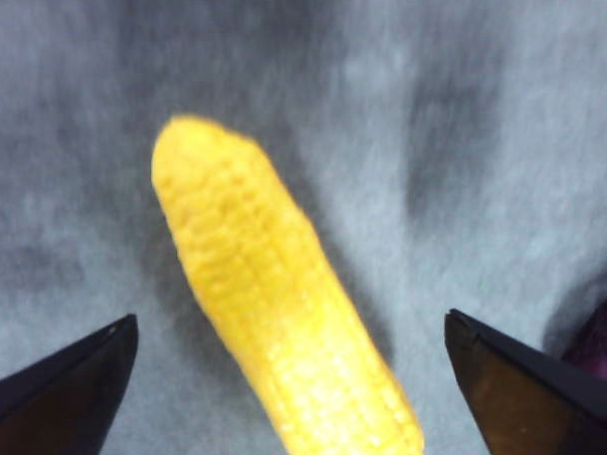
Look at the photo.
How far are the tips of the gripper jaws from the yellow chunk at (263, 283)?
0.016 metres
